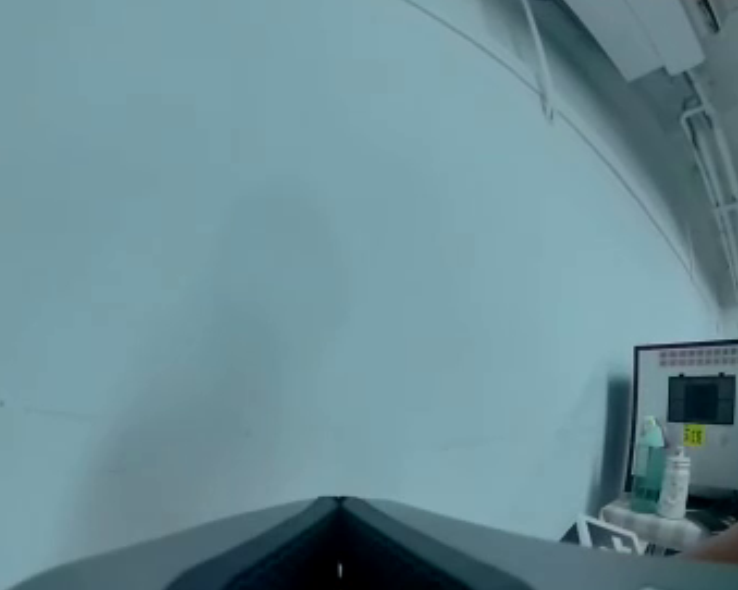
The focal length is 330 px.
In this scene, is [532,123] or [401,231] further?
[532,123]

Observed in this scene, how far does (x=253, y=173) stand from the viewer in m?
0.493

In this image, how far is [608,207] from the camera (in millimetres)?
1285

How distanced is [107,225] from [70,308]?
0.402 feet

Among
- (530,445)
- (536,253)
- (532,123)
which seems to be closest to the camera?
(530,445)

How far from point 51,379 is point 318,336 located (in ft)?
1.236

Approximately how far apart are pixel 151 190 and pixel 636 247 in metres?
1.937

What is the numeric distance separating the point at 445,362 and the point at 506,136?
716 mm

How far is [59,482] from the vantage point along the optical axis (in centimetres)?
26.5

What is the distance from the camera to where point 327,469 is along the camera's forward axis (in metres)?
0.454

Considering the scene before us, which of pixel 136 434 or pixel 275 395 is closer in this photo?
pixel 136 434

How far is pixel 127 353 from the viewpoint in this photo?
0.350m

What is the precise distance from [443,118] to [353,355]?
0.624m

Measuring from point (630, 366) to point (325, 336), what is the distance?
1319 millimetres

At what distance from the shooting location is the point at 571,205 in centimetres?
105.7

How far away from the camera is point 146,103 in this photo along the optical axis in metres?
0.422

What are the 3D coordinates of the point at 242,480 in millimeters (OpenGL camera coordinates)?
(-172, -255, -388)

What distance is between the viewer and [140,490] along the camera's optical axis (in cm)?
31.7

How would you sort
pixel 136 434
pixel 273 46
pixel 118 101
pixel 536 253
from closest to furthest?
pixel 136 434 → pixel 118 101 → pixel 273 46 → pixel 536 253

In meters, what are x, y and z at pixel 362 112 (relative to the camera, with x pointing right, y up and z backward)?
(-0.008, 0.375, -0.639)

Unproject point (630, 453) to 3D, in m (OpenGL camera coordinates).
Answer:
(0.829, -0.466, -0.822)

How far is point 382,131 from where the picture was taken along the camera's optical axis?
0.653 m

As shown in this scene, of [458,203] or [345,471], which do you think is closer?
[345,471]
